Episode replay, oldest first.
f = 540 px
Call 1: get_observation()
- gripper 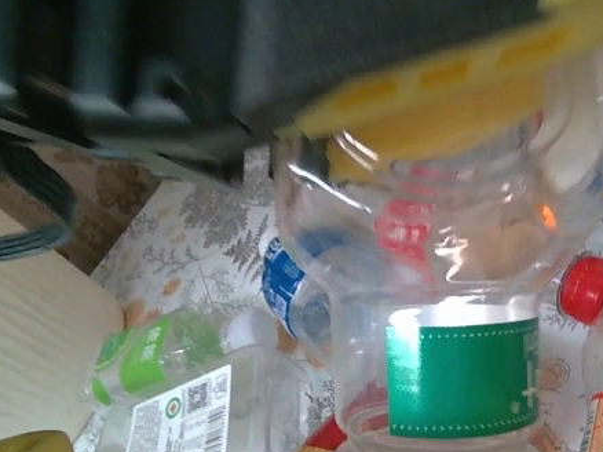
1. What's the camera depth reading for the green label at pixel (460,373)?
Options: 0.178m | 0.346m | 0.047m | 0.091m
0.091m
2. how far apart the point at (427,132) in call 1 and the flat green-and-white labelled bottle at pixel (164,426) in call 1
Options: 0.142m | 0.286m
0.286m
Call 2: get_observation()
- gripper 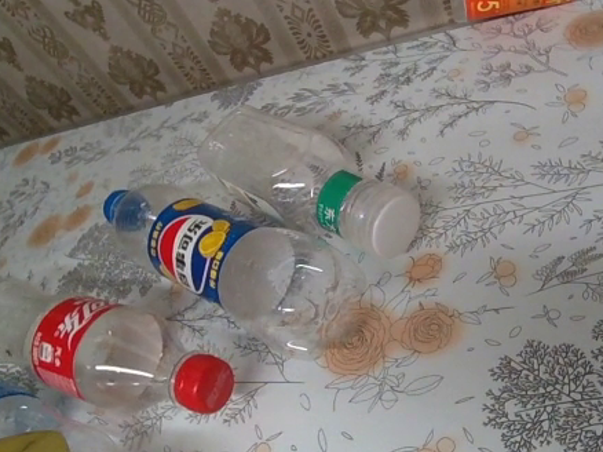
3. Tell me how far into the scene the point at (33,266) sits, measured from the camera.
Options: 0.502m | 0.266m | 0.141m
0.502m
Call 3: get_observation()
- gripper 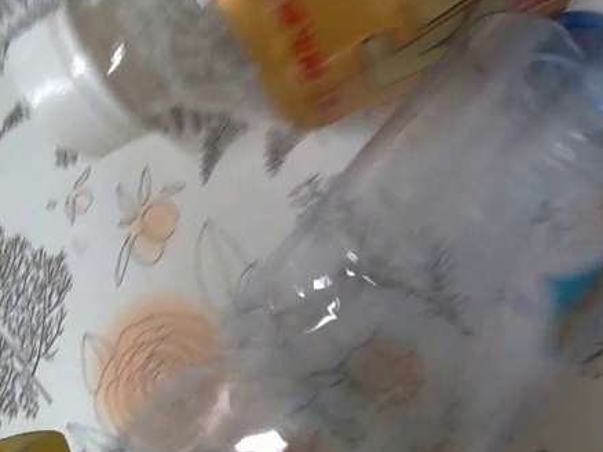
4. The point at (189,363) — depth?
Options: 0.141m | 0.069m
0.141m
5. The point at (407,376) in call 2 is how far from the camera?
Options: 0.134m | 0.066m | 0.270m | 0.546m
0.270m
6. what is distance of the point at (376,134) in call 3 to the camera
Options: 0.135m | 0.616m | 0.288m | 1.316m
0.135m
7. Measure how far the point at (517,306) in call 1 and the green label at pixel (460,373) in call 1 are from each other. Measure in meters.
0.017m
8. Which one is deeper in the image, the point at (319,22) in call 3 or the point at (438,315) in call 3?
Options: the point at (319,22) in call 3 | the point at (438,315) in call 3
the point at (438,315) in call 3
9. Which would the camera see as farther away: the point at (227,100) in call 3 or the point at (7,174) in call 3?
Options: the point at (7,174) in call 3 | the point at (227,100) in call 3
the point at (7,174) in call 3
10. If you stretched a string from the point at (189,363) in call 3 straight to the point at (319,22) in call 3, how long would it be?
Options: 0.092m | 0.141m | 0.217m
0.092m
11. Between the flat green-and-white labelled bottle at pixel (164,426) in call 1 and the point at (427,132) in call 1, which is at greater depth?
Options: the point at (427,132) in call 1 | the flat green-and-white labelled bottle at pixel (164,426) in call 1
the flat green-and-white labelled bottle at pixel (164,426) in call 1
